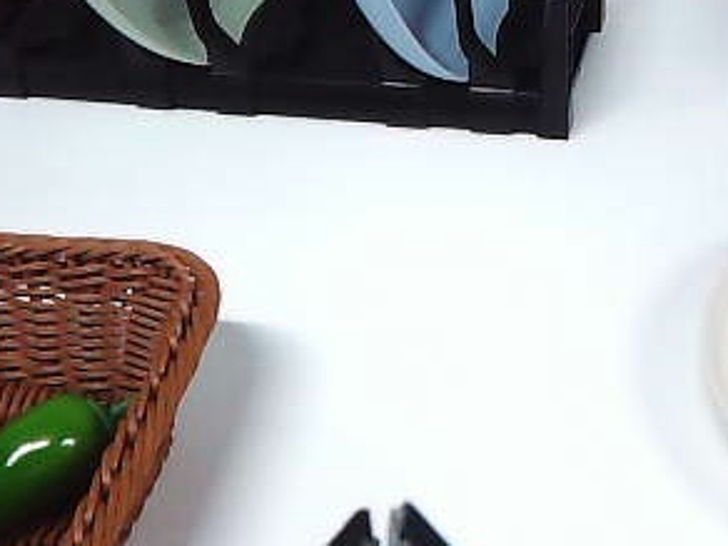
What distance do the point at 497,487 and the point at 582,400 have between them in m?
0.053

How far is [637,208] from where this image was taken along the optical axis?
515mm

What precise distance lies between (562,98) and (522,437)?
201mm

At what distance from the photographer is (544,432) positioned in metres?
0.420

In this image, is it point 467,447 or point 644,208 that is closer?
point 467,447

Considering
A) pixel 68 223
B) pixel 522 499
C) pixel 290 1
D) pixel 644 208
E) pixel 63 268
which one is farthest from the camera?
pixel 290 1

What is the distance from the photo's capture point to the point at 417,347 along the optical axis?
0.463m

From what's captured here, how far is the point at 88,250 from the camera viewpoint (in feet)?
1.395

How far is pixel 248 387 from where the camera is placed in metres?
0.456

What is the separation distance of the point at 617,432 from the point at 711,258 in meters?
0.109

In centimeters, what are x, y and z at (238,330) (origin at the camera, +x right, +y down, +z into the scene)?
(-5.4, 2.5, 48.4)

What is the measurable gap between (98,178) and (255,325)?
0.151 m

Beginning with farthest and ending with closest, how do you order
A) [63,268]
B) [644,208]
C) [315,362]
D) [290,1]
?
[290,1] > [644,208] > [315,362] > [63,268]

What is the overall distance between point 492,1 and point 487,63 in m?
0.061

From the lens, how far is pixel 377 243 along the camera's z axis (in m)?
0.518

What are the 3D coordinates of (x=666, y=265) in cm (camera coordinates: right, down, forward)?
(13.0, -0.3, 48.2)

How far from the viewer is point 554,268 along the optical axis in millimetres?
491

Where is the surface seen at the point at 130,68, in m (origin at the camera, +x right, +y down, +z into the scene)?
(-0.127, -0.111, 0.621)

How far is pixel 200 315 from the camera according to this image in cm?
39.3

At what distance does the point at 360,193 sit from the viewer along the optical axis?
0.549 metres

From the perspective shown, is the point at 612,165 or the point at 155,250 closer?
the point at 155,250

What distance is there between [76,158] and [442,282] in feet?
0.741
